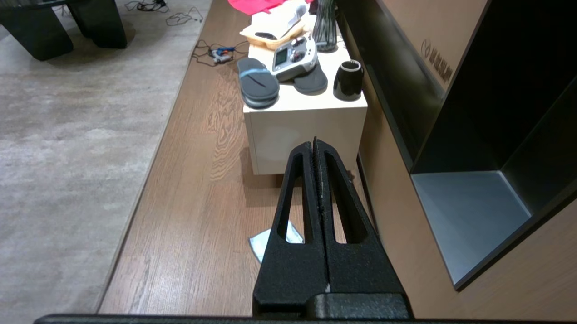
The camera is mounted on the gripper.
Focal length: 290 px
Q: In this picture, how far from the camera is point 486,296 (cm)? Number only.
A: 47.7
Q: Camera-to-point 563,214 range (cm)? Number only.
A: 37.9
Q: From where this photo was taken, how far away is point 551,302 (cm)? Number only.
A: 37.4
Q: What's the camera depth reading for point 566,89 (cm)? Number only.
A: 61.9
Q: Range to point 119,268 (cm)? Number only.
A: 96.3
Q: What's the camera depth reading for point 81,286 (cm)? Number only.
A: 91.0
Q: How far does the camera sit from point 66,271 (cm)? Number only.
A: 94.5
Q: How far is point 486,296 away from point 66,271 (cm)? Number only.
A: 117.0
